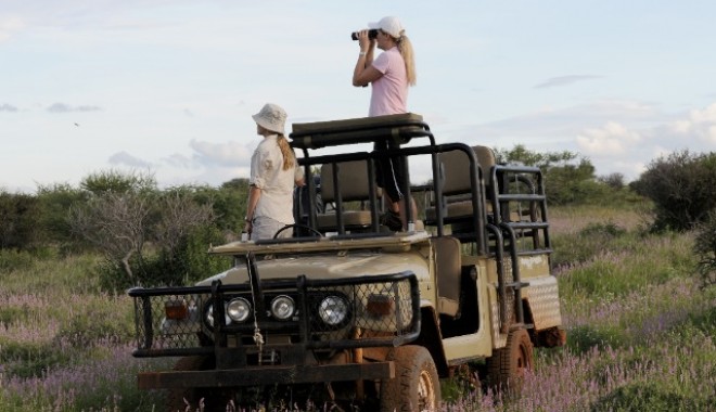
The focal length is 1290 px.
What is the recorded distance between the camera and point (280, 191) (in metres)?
9.10

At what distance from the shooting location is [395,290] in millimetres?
6844

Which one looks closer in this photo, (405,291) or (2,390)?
(405,291)

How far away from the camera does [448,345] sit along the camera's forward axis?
7816mm

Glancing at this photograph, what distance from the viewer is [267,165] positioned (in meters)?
9.05

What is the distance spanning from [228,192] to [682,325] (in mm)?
22425

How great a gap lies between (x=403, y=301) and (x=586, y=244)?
13445mm

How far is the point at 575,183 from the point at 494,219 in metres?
36.4

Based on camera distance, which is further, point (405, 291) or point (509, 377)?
point (509, 377)

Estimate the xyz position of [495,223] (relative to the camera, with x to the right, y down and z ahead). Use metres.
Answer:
(0.94, 0.12, 8.84)

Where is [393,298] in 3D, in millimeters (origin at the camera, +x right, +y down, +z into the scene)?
(190, 501, 6977)

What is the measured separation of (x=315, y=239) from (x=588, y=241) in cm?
1353

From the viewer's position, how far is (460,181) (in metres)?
9.33

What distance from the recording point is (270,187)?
9.09 metres

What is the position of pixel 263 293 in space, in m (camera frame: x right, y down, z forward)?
(-0.53, 0.49, 7.23)

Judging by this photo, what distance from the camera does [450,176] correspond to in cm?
940

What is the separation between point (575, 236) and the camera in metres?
22.8

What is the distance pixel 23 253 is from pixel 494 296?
60.3 ft

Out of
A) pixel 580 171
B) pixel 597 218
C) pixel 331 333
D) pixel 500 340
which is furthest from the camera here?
pixel 580 171

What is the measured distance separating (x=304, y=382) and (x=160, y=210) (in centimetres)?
1701

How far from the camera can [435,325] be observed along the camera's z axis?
7.64 meters

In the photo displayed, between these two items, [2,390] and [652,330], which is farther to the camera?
[652,330]

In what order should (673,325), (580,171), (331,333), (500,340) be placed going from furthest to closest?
(580,171) → (673,325) → (500,340) → (331,333)
